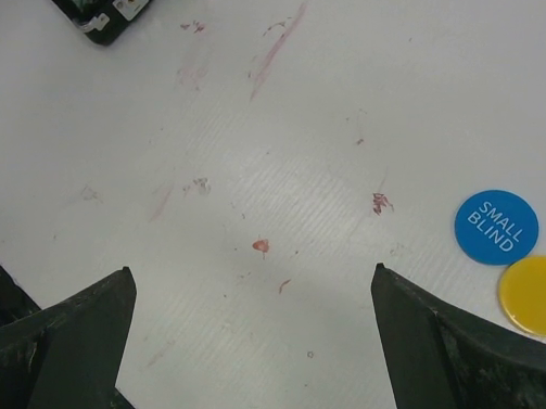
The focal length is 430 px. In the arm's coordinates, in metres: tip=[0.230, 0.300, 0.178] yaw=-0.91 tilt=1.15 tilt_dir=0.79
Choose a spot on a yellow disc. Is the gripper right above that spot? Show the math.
Yellow disc: at (544, 295)
Spot straight below the gripper: (325, 310)
Gap right in the picture ≈ 0.137 m
Gap up in the picture ≈ 0.005 m
Picture right, in the arm's axes = (cos(yaw), sin(yaw)) = (cos(-0.91), sin(-0.91)) = (0.614, -0.790)
Picture up, in the arm's axes = (-sin(yaw), cos(yaw)) = (0.790, 0.614)
Move = gap right × picture right + gap up × picture up = 0.137 × (0.614, -0.790) + 0.005 × (0.790, 0.614) = (0.088, -0.105) m
Target = tip + move = (0.230, 0.300) + (0.088, -0.105) = (0.318, 0.195) m
Length of the move = √(0.088² + (-0.105)²) = 0.137 m
Lined up (within 0.02 m)? 0.137 ≥ 0.02, so no
